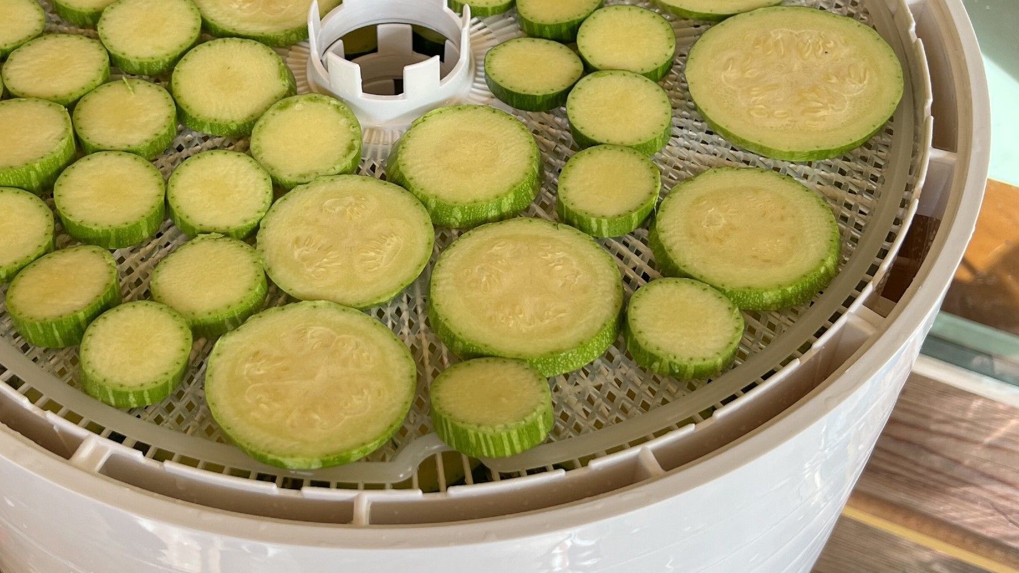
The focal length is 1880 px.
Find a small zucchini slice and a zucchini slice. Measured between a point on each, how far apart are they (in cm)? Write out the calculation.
Small zucchini slice: at (747, 235), depth ≈ 57.3 cm
Zucchini slice: at (795, 82), depth ≈ 60.6 cm
Offset across the image ≈ 5.5 cm
Depth offset = 60.6 - 57.3 = 3.3 cm
Straight-line distance = √(offset across the image² + depth offset²) = √(5.5² + 3.3²) = 6.4 cm
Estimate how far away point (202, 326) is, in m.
0.560
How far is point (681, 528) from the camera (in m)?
0.520
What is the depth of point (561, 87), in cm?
61.1
